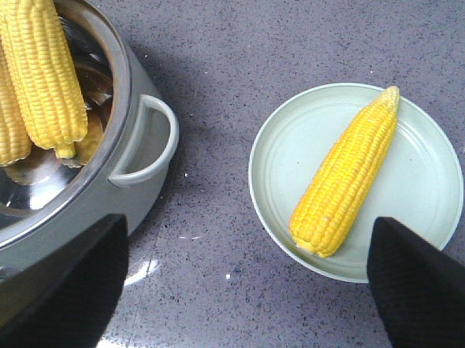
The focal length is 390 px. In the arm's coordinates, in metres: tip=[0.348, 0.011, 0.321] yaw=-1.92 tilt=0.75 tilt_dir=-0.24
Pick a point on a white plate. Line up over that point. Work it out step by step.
White plate: pixel (418, 186)
Where the gripper would land: (273, 282)
Error right in the picture ≈ 0.141 m
Error up in the picture ≈ 0.090 m
Picture right, in the arm's axes = (cos(yaw), sin(yaw)) = (cos(-1.92), sin(-1.92)) = (-0.342, -0.940)
Picture up, in the arm's axes = (-sin(yaw), cos(yaw)) = (0.940, -0.342)
Move = error right × picture right + error up × picture up = 0.141 × (-0.342, -0.940) + 0.090 × (0.940, -0.342) = (0.036, -0.163) m
Goal = tip + move = (0.348, 0.011) + (0.036, -0.163) = (0.384, -0.152) m
Distance to move = √(0.036² + (-0.163)²) = 0.167 m
Lined up already (within 0.02 m)? 0.167 ≥ 0.02, so no
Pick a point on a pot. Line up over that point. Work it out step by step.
Pot: pixel (46, 210)
Where the gripper would land: (273, 282)
Error right in the picture ≈ -0.149 m
Error up in the picture ≈ 0.040 m
Picture right, in the arm's axes = (cos(yaw), sin(yaw)) = (cos(-1.92), sin(-1.92)) = (-0.342, -0.940)
Picture up, in the arm's axes = (-sin(yaw), cos(yaw)) = (0.940, -0.342)
Move = error right × picture right + error up × picture up = -0.149 × (-0.342, -0.940) + 0.040 × (0.940, -0.342) = (0.089, 0.126) m
Goal = tip + move = (0.348, 0.011) + (0.089, 0.126) = (0.437, 0.137) m
Distance to move = √(0.089² + 0.126²) = 0.154 m
Lined up already (within 0.02 m)? 0.154 ≥ 0.02, so no
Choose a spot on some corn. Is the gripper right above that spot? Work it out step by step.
Corn: pixel (323, 217)
Where the gripper would land: (273, 282)
Error right in the picture ≈ 0.044 m
Error up in the picture ≈ 0.050 m
Picture right, in the arm's axes = (cos(yaw), sin(yaw)) = (cos(-1.92), sin(-1.92)) = (-0.342, -0.940)
Picture up, in the arm's axes = (-sin(yaw), cos(yaw)) = (0.940, -0.342)
Move = error right × picture right + error up × picture up = 0.044 × (-0.342, -0.940) + 0.050 × (0.940, -0.342) = (0.032, -0.058) m
Goal = tip + move = (0.348, 0.011) + (0.032, -0.058) = (0.380, -0.047) m
Distance to move = √(0.032² + (-0.058)²) = 0.066 m
Lined up (within 0.02 m)? 0.066 ≥ 0.02, so no
